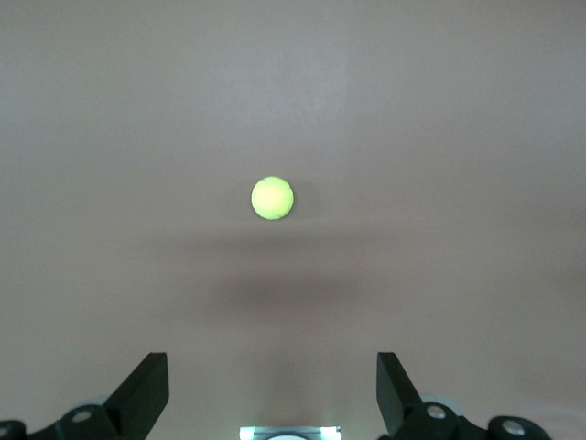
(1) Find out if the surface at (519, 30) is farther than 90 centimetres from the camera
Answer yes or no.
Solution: No.
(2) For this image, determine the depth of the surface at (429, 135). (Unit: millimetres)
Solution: 568 millimetres.
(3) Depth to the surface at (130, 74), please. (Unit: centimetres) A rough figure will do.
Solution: Somewhere near 54 centimetres.
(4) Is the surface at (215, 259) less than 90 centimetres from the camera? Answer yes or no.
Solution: Yes.
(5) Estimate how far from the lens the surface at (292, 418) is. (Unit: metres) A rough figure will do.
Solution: 0.66 metres.
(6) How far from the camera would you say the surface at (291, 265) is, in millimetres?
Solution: Estimated at 607 millimetres.
